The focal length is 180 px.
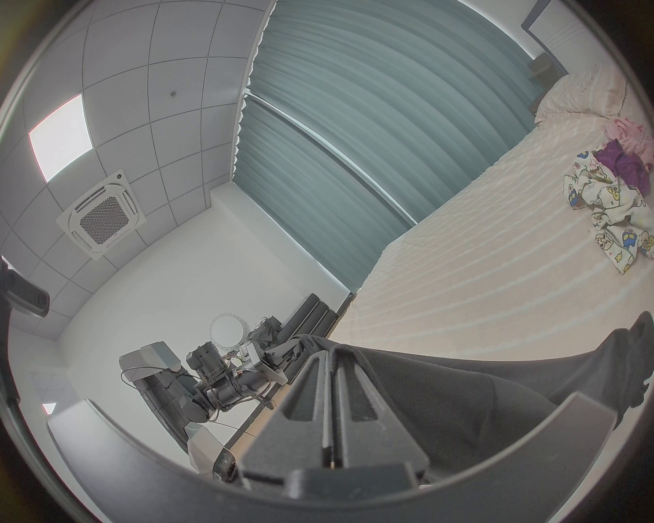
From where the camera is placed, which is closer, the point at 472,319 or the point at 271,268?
the point at 472,319

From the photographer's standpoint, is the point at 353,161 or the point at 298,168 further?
the point at 298,168

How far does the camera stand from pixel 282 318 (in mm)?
2498

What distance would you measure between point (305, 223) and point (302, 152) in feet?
3.187

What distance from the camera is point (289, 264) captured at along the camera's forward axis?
261.2 centimetres

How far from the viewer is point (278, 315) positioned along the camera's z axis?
249.3 centimetres

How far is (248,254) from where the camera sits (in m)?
2.679

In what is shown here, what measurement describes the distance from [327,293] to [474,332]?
7.932ft

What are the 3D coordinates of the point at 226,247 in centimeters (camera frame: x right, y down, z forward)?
(-160.7, -23.9, 258.7)

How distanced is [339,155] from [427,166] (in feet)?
2.721

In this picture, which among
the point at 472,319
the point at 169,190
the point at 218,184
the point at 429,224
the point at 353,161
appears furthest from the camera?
the point at 218,184

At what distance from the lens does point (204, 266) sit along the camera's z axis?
234.2cm

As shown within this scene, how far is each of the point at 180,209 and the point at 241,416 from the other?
3.130 meters

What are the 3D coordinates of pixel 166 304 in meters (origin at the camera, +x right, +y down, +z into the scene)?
(-2.249, 0.596, 1.902)

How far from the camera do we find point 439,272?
23.61 inches

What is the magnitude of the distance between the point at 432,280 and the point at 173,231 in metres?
3.421

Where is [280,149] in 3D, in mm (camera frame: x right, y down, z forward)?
(-565, -1370, 1895)

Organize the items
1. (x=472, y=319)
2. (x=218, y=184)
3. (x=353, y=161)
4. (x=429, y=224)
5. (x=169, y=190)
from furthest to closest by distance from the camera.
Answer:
(x=218, y=184) > (x=169, y=190) > (x=353, y=161) > (x=429, y=224) > (x=472, y=319)

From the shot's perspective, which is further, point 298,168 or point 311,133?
point 298,168

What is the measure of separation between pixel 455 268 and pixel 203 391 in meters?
0.767

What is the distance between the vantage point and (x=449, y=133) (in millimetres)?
977

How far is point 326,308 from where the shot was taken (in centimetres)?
255.9

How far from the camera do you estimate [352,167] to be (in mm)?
1592
